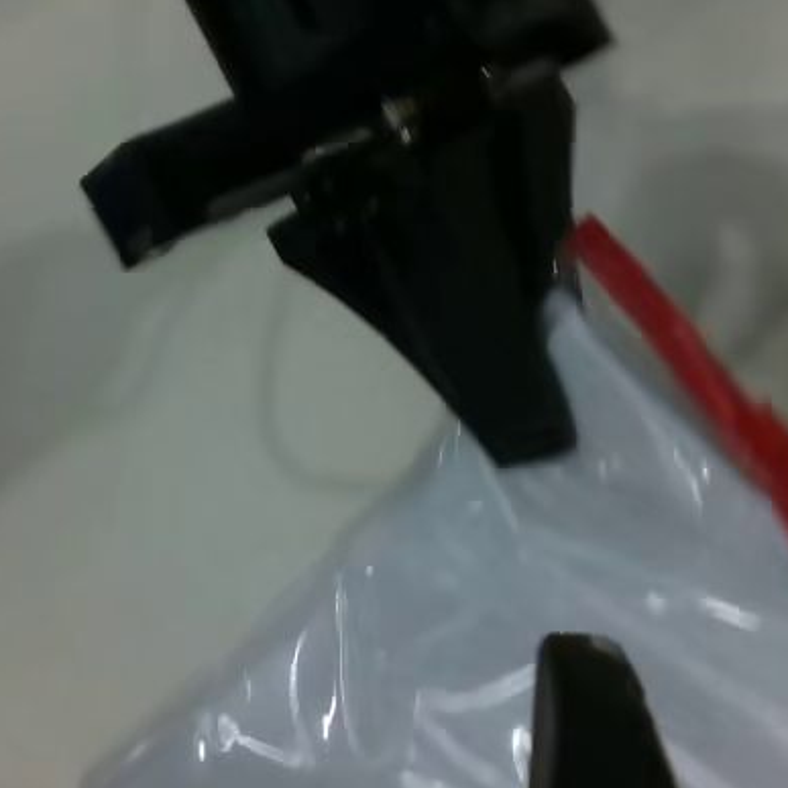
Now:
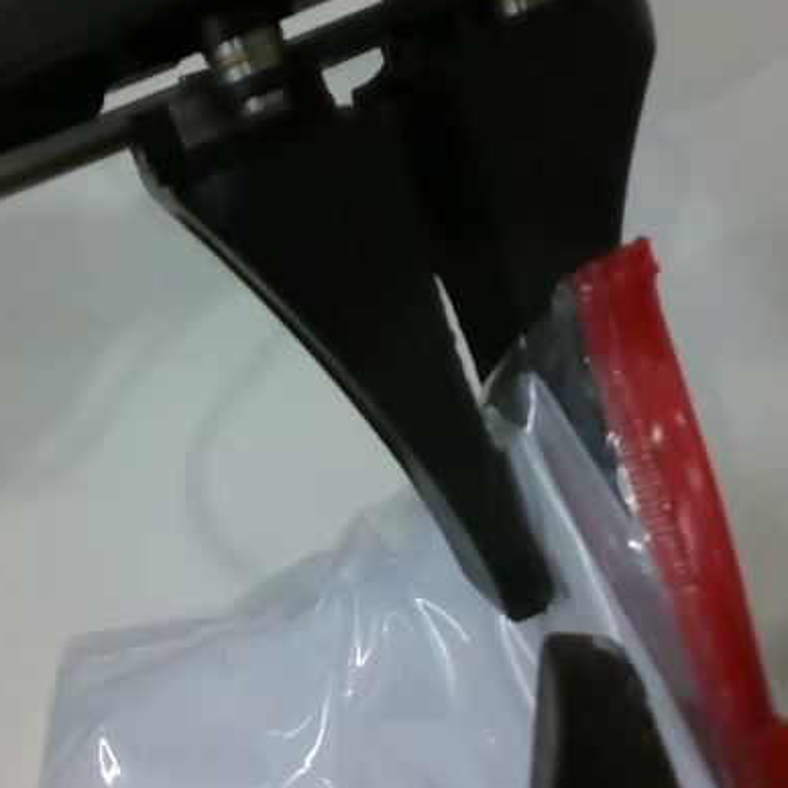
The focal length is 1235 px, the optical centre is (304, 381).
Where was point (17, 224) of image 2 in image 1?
[53, 302]
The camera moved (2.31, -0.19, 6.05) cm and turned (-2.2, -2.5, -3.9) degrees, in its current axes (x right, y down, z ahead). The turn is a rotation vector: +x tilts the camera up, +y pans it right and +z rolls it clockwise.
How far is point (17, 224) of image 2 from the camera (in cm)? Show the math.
In image 1: (53, 302)
Lens distortion: small
With the camera's turn undone = (53, 302) rotated by (2.2, 2.5, 3.9) degrees = (115, 240)
Parallax in x = 115 − 17 = 98 px
Pixels from centre = 115 − 304 = -189 px
Depth = (focal length × move right − pixels from centre × move ahead) / parallax = (1235 × 2.31 − (-189) × 6.05) / 98 = (2852.85 − (-1143.45)) / 98 = 3996.3 / 98 = 40.8 cm
